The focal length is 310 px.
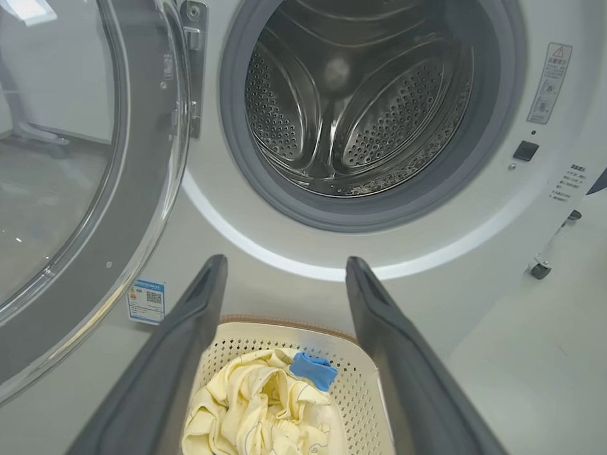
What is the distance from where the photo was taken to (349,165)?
0.416 m

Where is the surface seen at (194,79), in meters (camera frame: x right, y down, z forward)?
(-0.117, -0.159, 0.322)

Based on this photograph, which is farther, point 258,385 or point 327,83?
point 258,385

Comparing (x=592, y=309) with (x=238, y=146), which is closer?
(x=238, y=146)

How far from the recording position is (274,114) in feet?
1.202

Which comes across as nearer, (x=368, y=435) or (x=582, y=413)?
(x=368, y=435)

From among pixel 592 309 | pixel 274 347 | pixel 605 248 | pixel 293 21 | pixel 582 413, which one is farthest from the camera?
pixel 605 248

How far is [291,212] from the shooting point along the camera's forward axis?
41.8 cm

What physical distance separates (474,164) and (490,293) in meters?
0.208

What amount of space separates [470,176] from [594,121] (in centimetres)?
12.9

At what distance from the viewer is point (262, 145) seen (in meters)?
0.378

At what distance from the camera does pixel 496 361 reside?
71.5 centimetres

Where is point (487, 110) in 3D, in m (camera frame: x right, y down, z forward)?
(0.200, -0.127, 0.342)

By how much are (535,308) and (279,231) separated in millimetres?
880

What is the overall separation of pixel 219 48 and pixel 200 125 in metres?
0.086

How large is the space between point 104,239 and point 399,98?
340mm

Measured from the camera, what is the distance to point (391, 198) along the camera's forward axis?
0.419m

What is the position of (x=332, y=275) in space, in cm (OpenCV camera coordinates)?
(4.2, 7.1, 46.6)

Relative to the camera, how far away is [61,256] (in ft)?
0.725

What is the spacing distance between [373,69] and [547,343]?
0.851 meters

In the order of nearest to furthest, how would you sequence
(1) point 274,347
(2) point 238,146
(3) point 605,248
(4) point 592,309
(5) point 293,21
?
(5) point 293,21 < (2) point 238,146 < (1) point 274,347 < (4) point 592,309 < (3) point 605,248

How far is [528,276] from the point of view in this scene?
1.058 m

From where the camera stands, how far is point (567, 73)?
317 millimetres
